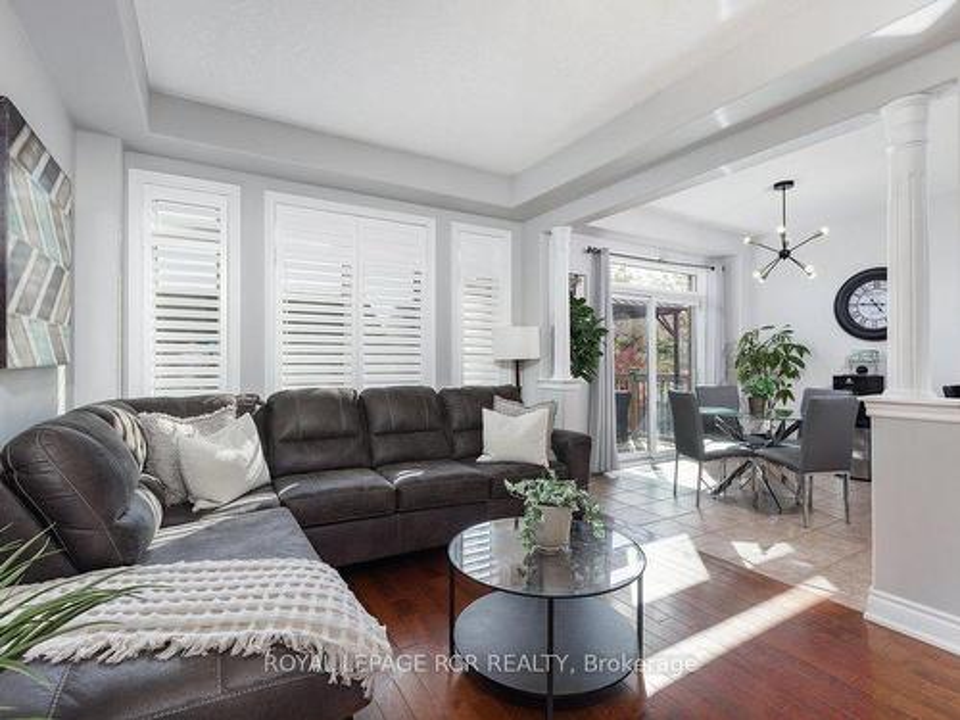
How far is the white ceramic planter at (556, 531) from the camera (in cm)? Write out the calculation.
Edge pixels: (554, 506), (554, 552)
True span ≈ 18.7 cm
Apparent span = 552 - 506 = 46 px
Focal length ≈ 500 px
Distance from the camera = focal length × true span / apparent span = 500 × 18.7 / 46 = 203.3 cm
